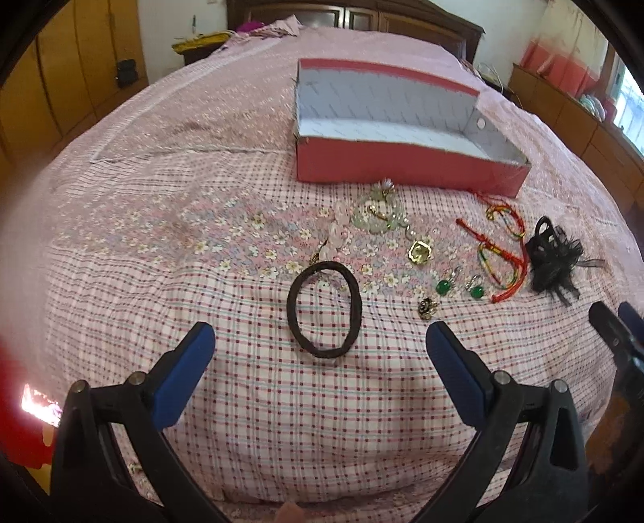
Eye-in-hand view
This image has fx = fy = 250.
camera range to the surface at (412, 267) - 17 cm
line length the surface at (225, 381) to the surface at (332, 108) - 34 cm
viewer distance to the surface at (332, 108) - 30 cm
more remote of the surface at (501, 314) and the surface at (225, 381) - The surface at (501, 314)
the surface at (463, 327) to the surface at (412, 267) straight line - 6 cm
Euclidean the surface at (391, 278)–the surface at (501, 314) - 9 cm
